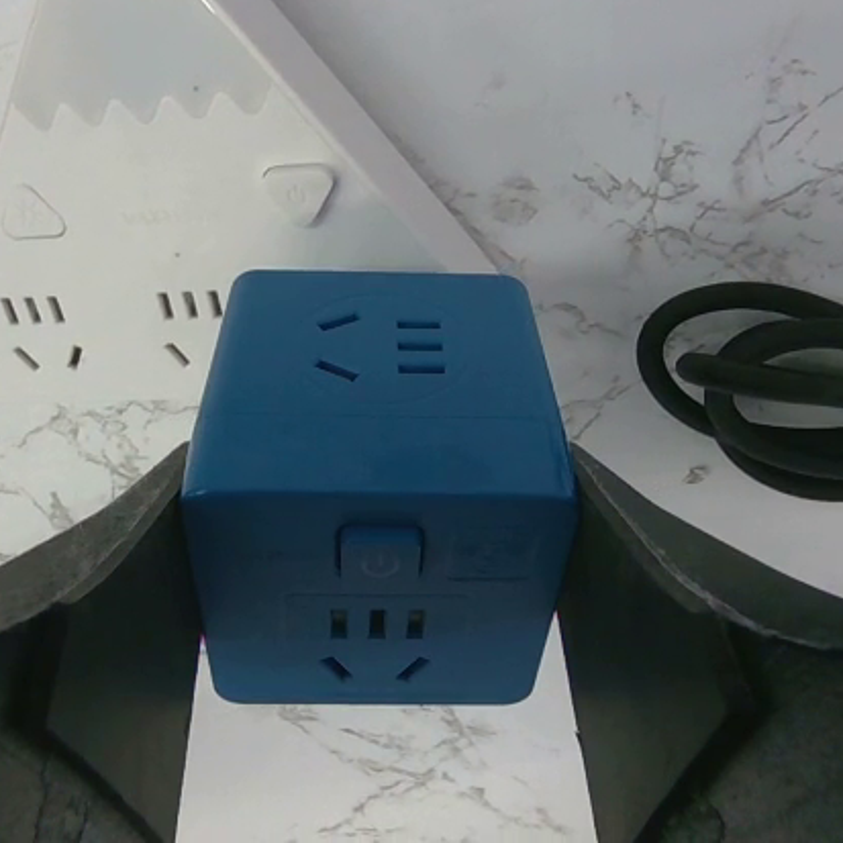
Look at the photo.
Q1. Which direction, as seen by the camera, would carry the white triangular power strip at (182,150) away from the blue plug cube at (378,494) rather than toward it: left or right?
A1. left

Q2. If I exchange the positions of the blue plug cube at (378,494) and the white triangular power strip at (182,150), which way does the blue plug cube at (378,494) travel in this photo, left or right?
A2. left

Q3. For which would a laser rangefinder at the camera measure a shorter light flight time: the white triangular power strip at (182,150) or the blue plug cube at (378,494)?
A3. the blue plug cube

